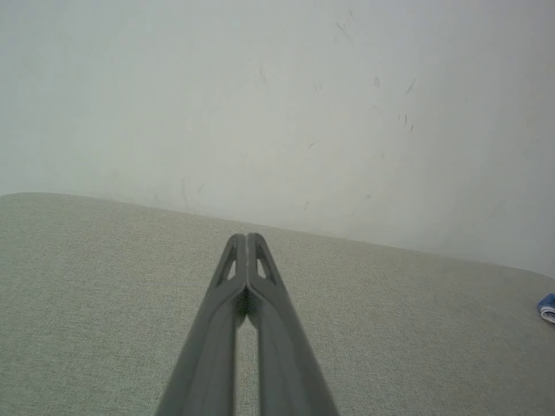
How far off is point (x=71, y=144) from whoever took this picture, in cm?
53.8
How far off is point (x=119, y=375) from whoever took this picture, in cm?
19.7
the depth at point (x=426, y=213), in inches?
25.6
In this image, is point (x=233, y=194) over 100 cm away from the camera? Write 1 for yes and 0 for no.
0
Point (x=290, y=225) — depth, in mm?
647
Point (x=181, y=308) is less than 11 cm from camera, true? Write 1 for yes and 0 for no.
0
